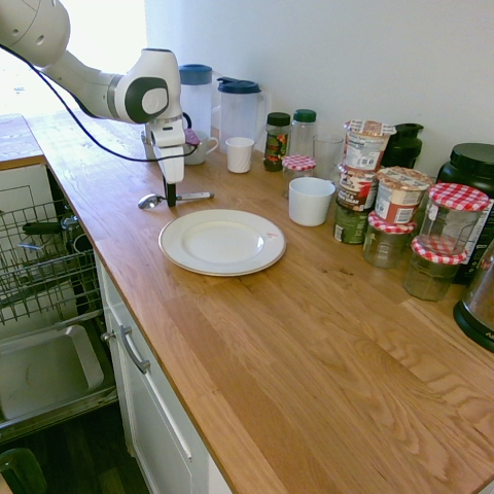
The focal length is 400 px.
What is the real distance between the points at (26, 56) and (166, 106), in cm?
28.4
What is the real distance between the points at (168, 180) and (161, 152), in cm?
6.0
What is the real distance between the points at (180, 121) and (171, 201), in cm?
19.0
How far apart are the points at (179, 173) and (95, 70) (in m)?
0.259
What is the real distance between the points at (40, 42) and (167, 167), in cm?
33.8
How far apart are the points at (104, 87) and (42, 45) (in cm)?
19.8
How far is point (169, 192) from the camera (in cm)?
93.7
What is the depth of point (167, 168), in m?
0.834
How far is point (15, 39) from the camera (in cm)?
53.9
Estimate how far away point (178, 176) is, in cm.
84.8
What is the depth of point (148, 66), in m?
0.759
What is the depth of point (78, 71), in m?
0.751
